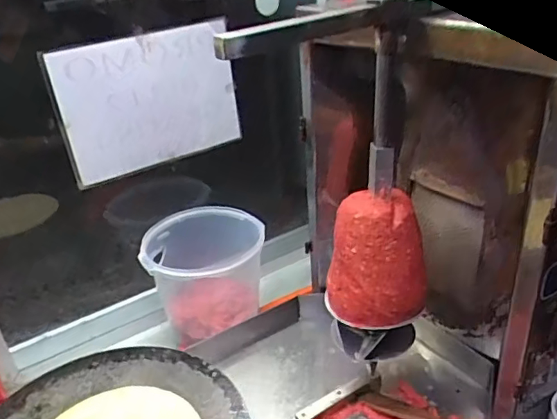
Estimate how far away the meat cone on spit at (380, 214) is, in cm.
62.0
